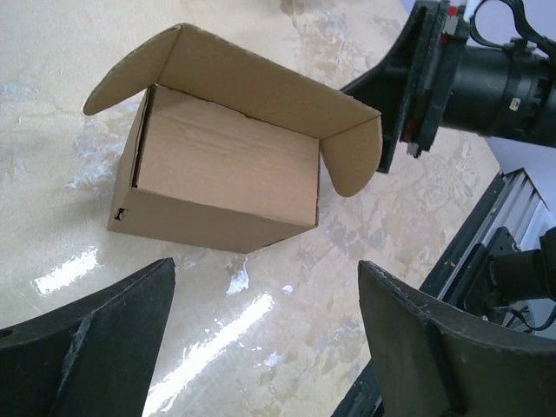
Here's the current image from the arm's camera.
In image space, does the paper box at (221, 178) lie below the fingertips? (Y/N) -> N
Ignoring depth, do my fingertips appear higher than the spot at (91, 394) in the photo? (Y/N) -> Y
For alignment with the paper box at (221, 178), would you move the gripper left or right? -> Left
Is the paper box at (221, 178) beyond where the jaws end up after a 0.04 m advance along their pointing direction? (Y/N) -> Y
